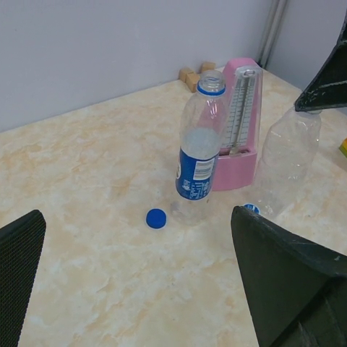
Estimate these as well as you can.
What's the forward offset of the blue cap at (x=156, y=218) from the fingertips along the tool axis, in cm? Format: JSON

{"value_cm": 17.3}

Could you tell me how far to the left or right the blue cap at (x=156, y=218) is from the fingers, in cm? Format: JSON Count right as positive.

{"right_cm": 2.6}

